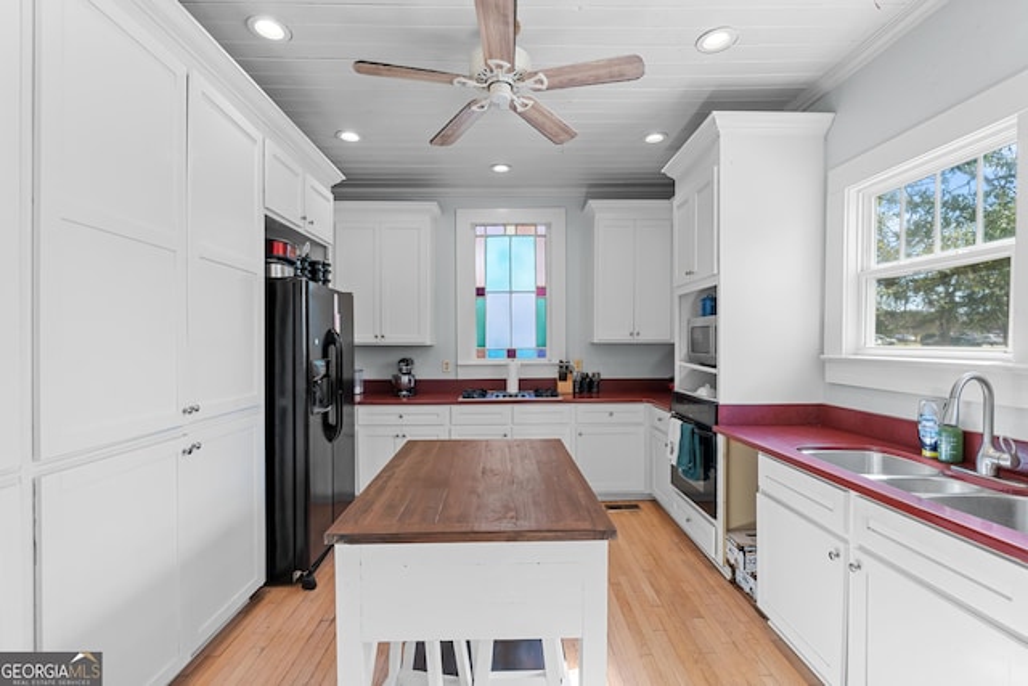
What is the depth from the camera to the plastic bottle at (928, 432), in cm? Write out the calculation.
Edges: (928, 399), (928, 458)
True span across the view ≈ 23.5 cm
Span in the image = 458 - 399 = 59 px
Focal length ≈ 480 px
Depth = focal length × true span / span in the image = 480 × 23.5 / 59 = 191.2 cm
